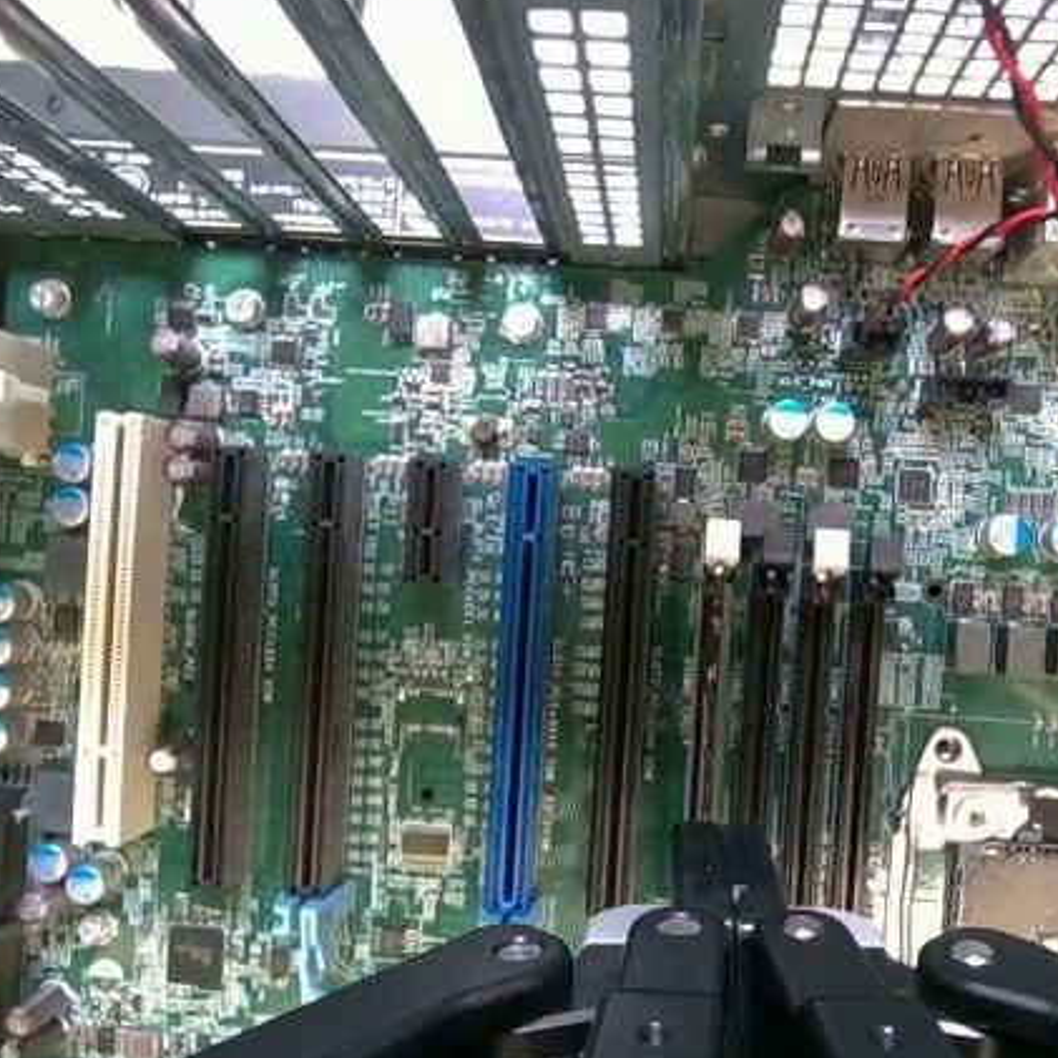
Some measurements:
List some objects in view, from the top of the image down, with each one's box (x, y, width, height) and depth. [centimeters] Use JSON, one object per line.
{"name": "cylindrical capacitor", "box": [761, 397, 51, 45], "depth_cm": 19.6}
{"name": "white PCI slot", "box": [73, 412, 100, 435], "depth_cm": 19.2}
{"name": "cylindrical capacitor", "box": [50, 442, 43, 43], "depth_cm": 19.9}
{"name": "black expansion slot", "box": [191, 447, 78, 440], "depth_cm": 20.1}
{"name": "black expansion slot", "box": [286, 452, 78, 440], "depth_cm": 19.7}
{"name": "blue PCI slot", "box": [483, 457, 75, 463], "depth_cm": 19.9}
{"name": "black RAM slot", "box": [405, 457, 57, 126], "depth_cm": 19.9}
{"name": "black RAM slot", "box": [588, 467, 68, 443], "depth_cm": 19.8}
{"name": "cylindrical capacitor", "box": [48, 485, 42, 45], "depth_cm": 20.0}
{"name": "cylindrical capacitor", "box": [975, 513, 58, 47], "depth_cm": 19.6}
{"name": "cylindrical capacitor", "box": [63, 852, 65, 53], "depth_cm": 20.0}
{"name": "cylindrical capacitor", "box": [5, 980, 70, 60], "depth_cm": 20.4}

